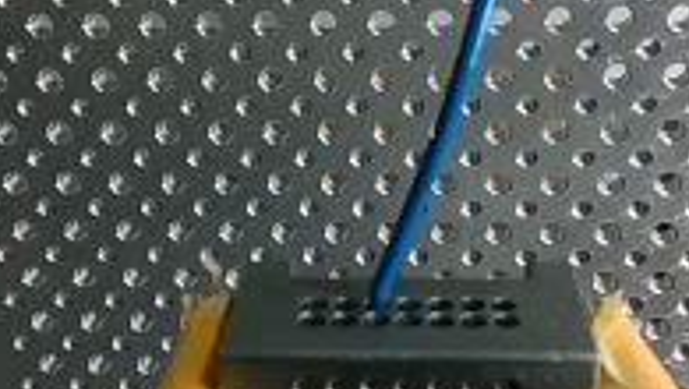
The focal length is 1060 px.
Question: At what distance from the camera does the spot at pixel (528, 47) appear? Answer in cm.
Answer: 36.5

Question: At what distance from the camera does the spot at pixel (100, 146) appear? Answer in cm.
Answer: 39.4

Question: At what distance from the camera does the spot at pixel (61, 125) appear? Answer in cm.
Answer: 39.6

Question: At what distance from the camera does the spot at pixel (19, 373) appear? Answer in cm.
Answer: 44.2

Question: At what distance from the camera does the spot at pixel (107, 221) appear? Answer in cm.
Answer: 40.7

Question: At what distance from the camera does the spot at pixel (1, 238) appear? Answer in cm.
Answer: 41.6

